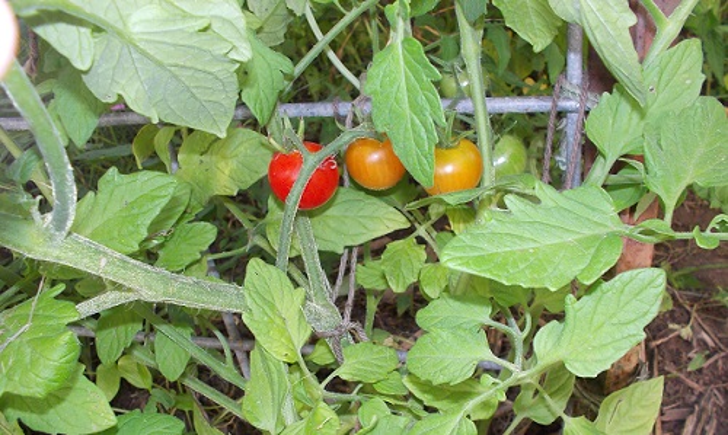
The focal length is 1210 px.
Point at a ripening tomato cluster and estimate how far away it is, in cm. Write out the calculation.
Position in the image: (390, 168)
Opposite edges: (268, 176), (524, 159)
Size in the image = √((524 - 268)² + (176 - 159)²) = 257 px
Physical size ≈ 10.4 cm
Distance = focal length × physical size / size in the image = 1210 × 10.4 / 257 = 49.0 cm
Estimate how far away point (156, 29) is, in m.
0.38
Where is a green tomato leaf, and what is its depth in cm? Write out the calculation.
Position in the image: (543, 240)
Opposite edges: (441, 258), (623, 224)
Size in the image = √((623 - 441)² + (258 - 224)²) = 185 px
Physical size ≈ 6.0 cm
Distance = focal length × physical size / size in the image = 1210 × 6.0 / 185 = 39.2 cm
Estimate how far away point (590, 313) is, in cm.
41.2
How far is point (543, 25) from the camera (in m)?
0.44
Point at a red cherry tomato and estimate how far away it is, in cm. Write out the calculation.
Position in the image: (291, 170)
Opposite edges: (268, 169), (338, 185)
Size in the image = √((338 - 268)² + (185 - 169)²) = 72 px
Physical size ≈ 2.9 cm
Distance = focal length × physical size / size in the image = 1210 × 2.9 / 72 = 48.7 cm
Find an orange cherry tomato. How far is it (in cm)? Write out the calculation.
Position in the image: (373, 163)
Opposite edges: (347, 149), (399, 179)
Size in the image = √((399 - 347)² + (179 - 149)²) = 60 px
Physical size ≈ 2.5 cm
Distance = focal length × physical size / size in the image = 1210 × 2.5 / 60 = 50.4 cm
